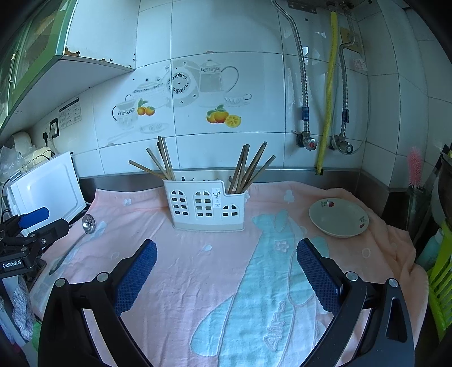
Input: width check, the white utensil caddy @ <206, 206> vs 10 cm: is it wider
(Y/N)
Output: Y.
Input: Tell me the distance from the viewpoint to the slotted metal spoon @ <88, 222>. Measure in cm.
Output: 41.9 cm.
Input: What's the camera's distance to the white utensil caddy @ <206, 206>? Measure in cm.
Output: 40.6 cm.
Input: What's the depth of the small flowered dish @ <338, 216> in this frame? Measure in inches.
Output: 16.9 in.
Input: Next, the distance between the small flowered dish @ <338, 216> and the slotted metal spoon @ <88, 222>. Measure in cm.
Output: 76.6 cm.
